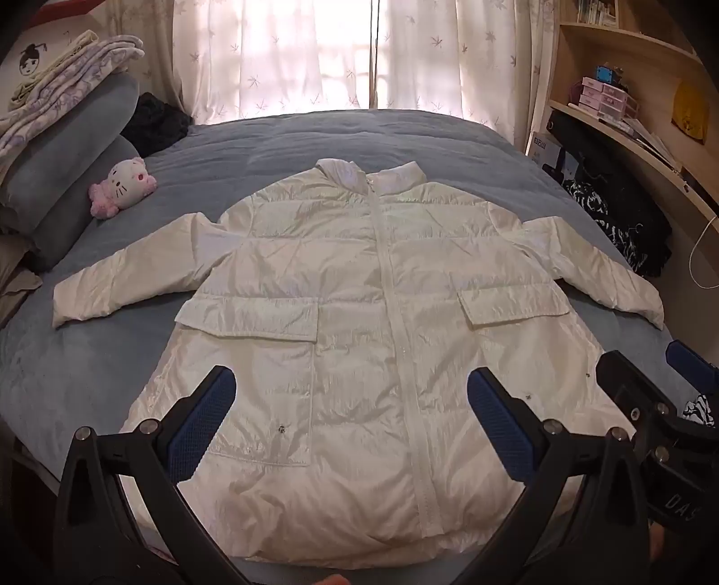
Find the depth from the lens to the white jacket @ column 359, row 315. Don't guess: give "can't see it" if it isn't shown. 37.4 centimetres.
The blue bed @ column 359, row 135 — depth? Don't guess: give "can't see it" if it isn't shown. 104.2 centimetres.
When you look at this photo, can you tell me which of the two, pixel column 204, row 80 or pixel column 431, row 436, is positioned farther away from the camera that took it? Pixel column 204, row 80.
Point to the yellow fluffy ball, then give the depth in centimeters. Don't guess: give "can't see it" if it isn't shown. can't see it
